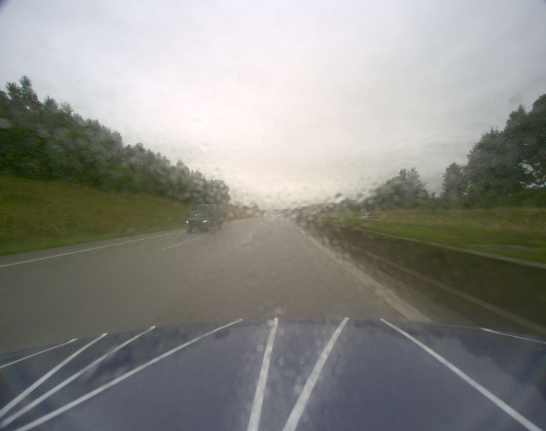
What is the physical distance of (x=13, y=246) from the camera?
1124 cm

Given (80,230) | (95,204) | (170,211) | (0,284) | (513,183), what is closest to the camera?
(0,284)

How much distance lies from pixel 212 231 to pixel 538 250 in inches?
773

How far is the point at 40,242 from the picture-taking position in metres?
13.7

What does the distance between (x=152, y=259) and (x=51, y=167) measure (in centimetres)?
2658

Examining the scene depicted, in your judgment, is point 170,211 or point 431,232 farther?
point 170,211

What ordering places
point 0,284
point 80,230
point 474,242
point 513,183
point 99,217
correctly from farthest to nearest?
point 513,183 > point 99,217 > point 80,230 > point 0,284 > point 474,242

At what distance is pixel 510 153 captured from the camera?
40.5 metres

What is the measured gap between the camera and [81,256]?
362 inches

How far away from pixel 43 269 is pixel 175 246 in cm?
486

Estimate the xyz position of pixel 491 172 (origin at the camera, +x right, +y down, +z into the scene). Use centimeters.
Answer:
(4537, -893, 4174)

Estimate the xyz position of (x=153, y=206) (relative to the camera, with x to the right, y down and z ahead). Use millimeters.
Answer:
(-19542, -1402, 34191)

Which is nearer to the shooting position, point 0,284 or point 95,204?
point 0,284

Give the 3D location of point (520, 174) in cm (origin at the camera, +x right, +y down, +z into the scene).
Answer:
(4909, -821, 3988)

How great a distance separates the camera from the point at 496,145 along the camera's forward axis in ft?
135

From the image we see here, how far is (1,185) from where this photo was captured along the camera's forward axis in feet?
58.5

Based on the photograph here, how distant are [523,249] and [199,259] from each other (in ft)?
28.3

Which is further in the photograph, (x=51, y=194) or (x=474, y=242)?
(x=51, y=194)

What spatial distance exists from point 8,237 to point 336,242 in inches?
739

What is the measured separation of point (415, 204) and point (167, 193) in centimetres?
6611

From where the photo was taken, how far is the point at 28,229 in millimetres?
13988

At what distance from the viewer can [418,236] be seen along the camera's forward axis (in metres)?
5.96

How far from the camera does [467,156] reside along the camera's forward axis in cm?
4911
